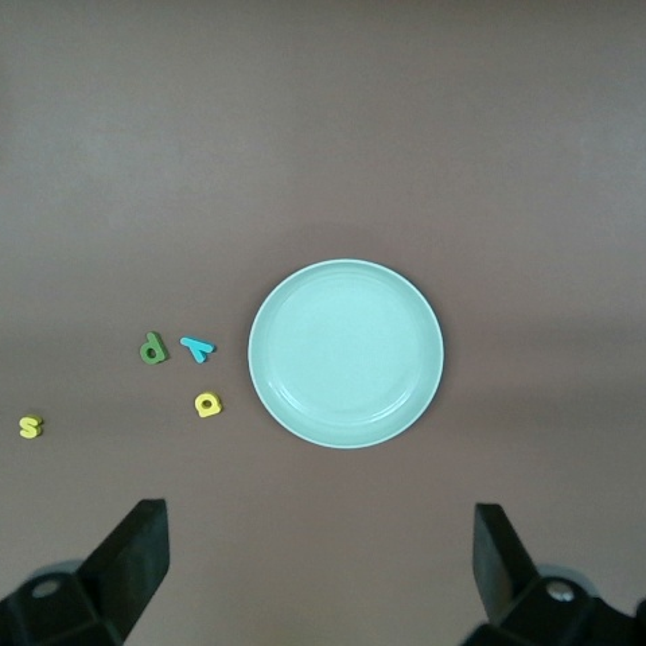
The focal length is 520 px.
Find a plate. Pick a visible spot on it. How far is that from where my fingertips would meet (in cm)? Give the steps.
Where the fingertips would meet: pixel (325, 514), depth ≈ 16.4 cm
Plate: pixel (346, 342), depth ≈ 54.9 cm
Ahead = object depth - fingertip depth = 54.9 - 16.4 = 38.5 cm
Right of the fingertips ≈ -0.3 cm
Down from the fingertips ≈ -4.2 cm
Distance = √(ahead² + right² + down²) = √(38.5² + (-0.3)² + (-4.2)²) = 38.7 cm
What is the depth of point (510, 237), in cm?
52.8
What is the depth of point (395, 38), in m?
0.49
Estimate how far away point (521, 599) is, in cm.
10.5
